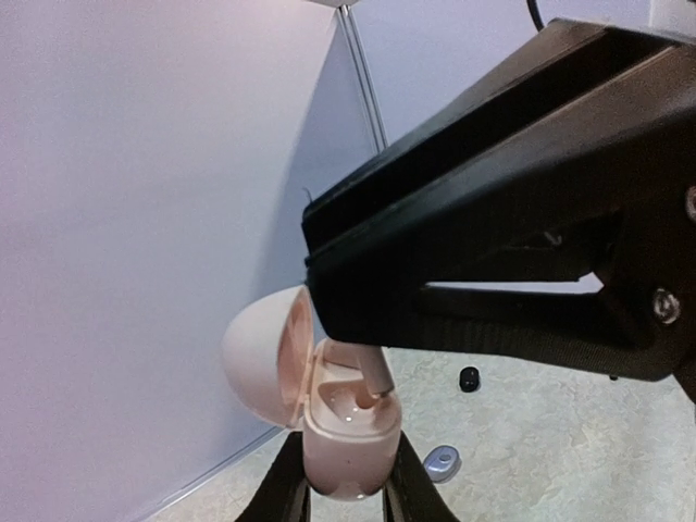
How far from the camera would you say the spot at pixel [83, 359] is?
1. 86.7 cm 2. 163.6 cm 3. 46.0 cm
3
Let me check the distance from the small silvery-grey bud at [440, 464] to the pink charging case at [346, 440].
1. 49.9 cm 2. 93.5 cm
1
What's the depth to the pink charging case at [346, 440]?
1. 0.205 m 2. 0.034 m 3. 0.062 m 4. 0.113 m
3
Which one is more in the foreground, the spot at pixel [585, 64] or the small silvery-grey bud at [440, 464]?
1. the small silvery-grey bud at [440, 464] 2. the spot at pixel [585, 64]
2
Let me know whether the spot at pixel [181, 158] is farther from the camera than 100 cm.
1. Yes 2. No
2
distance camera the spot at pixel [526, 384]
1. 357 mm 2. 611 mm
2
